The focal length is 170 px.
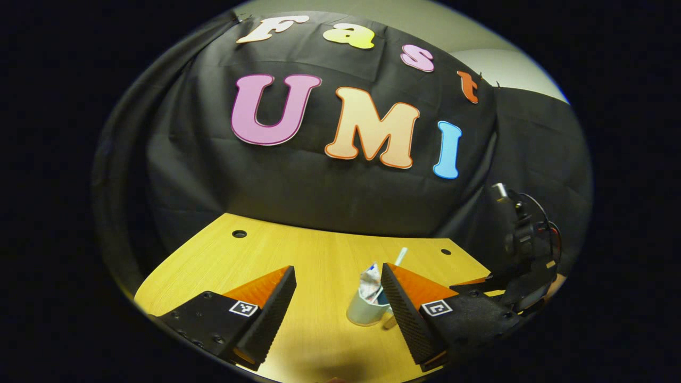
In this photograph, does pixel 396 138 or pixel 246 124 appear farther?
pixel 396 138

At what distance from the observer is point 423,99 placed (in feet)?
1.88

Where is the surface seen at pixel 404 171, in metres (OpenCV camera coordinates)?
(0.257, -0.112, 0.661)

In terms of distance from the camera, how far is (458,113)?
0.62m

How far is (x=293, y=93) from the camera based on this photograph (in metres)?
0.46

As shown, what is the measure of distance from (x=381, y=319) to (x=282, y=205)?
1.736 feet

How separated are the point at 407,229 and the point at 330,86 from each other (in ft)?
2.53

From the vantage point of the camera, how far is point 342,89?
19.42 inches

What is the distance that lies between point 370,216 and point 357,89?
1.893 feet

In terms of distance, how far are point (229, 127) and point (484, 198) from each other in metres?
1.37

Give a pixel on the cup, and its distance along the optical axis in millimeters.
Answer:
(364, 310), 239 millimeters

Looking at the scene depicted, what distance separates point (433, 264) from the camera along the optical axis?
0.56 m

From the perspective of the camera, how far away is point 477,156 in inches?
28.94

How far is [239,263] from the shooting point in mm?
361

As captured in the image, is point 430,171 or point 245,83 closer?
point 245,83

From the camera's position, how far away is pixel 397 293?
0.318 feet

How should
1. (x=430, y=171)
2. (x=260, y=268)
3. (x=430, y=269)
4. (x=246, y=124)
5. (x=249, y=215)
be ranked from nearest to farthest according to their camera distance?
(x=260, y=268), (x=246, y=124), (x=430, y=269), (x=249, y=215), (x=430, y=171)

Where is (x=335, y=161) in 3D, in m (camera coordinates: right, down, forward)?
(-0.021, -0.136, 0.588)
